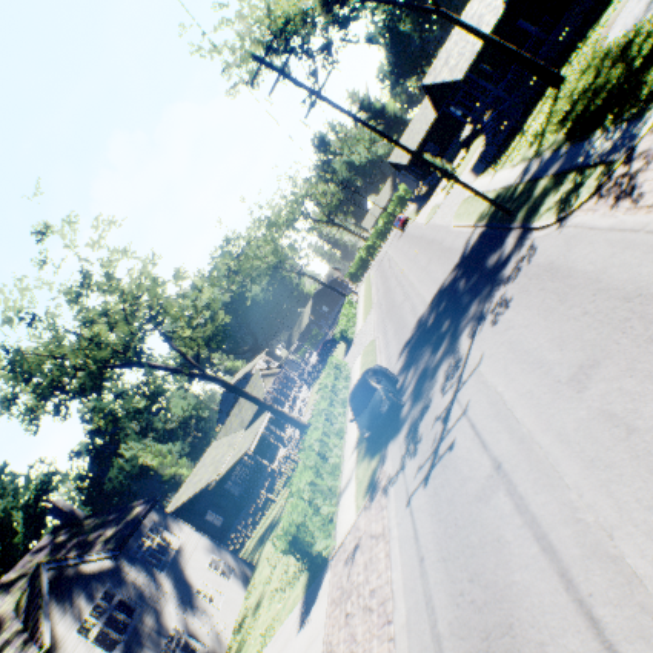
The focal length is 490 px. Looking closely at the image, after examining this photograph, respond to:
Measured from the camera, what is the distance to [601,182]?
13595 millimetres

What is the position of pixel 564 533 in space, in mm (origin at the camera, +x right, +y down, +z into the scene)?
(3437, 3033, 7281)

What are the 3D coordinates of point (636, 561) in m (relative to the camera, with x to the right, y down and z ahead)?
(3.65, 2.79, 5.96)

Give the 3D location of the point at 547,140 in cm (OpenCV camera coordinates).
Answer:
(934, -786, 2188)

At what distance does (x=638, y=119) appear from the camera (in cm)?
1384

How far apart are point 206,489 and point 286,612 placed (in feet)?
82.4

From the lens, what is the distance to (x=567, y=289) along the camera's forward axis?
467 inches

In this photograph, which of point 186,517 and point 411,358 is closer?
point 411,358

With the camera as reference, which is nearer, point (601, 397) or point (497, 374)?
point (601, 397)

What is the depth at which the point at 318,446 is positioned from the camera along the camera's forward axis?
22511 millimetres

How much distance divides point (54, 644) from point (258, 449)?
31.9 metres

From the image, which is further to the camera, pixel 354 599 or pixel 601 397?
pixel 354 599

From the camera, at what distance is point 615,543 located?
6399 millimetres

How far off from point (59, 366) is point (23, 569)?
10.8m

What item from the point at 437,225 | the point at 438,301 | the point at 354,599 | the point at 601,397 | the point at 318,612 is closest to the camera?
the point at 601,397

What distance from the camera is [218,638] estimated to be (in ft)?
73.9

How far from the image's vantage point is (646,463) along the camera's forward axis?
6722mm

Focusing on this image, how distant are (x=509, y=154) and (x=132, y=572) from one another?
97.6 feet

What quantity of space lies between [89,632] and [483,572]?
19.1m

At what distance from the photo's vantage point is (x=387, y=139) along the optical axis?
1998 centimetres

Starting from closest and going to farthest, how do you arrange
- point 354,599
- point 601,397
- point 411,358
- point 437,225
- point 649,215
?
point 601,397, point 649,215, point 354,599, point 411,358, point 437,225

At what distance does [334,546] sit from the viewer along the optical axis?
16.4 metres

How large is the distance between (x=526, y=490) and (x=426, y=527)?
331 centimetres
